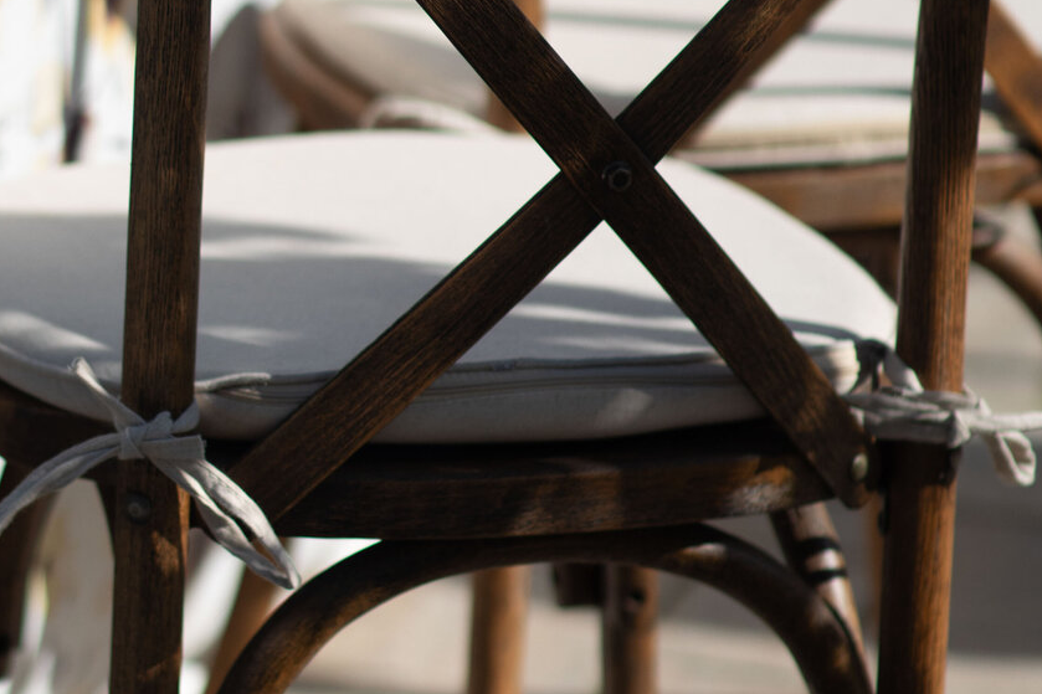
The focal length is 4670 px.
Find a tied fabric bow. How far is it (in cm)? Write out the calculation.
Position in the image: (164, 456)
Edge pixels: (31, 471), (256, 503)
Size in the image = √((256 − 31)² + (503 − 471)²) = 227 px
Physical size ≈ 8.6 cm
Distance from the camera = focal length × physical size / size in the image = 4670 × 8.6 / 227 = 176.9 cm
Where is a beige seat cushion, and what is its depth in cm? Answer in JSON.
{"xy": [359, 276], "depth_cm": 187.7}
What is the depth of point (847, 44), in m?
2.25
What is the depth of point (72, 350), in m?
1.82
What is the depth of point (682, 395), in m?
1.82
